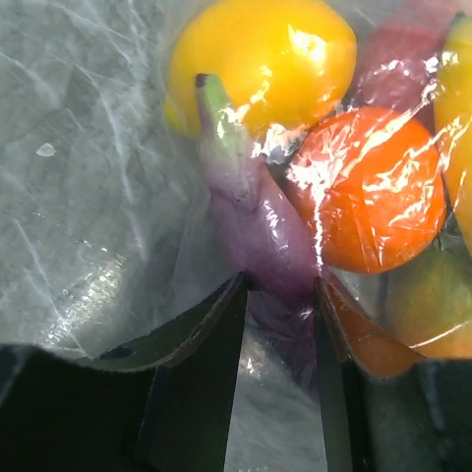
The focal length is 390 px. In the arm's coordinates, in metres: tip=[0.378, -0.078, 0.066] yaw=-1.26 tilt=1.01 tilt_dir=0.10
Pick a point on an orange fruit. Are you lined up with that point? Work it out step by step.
Orange fruit: at (365, 189)
Where the gripper would land if it went straight down: (279, 284)
Error right in the image ≈ 0.031 m
Error up in the image ≈ 0.037 m
Image right, in the arm's axes = (cos(yaw), sin(yaw)) = (cos(-1.26), sin(-1.26)) = (0.306, -0.952)
Image up, in the arm's axes = (-sin(yaw), cos(yaw)) = (0.952, 0.306)
Move = error right × image right + error up × image up = 0.031 × (0.306, -0.952) + 0.037 × (0.952, 0.306) = (0.045, -0.018) m
New position = tip + move = (0.378, -0.078) + (0.045, -0.018) = (0.423, -0.096) m
Length of the move = √(0.045² + (-0.018)²) = 0.048 m
Lined up (within 0.02 m)? 0.048 ≥ 0.02, so no
